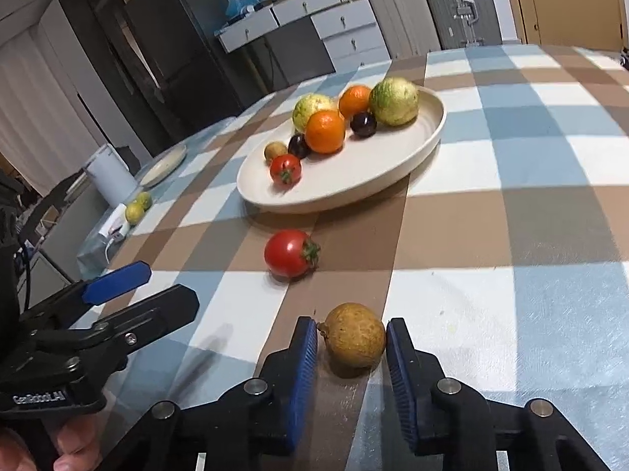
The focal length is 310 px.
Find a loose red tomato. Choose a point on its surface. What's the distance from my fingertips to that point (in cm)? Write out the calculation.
Where the fingertips would meet: at (352, 338), depth: about 12.9 cm
Loose red tomato: at (290, 253), depth: about 17.8 cm
Forward = object depth - fingertip depth = 17.8 - 12.9 = 4.9 cm
Right of the fingertips: about -3.5 cm
Down from the fingertips: about -3.6 cm
Straight-line distance = sqrt(forward^2 + right^2 + down^2) = sqrt(4.9^2 + (-3.5)^2 + (-3.6)^2) = 7.0 cm
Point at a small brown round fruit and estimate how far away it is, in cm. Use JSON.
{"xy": [354, 334], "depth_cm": 11.8}
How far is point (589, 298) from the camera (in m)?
0.11
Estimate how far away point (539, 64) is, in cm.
30.0
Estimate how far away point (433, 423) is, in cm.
6.7
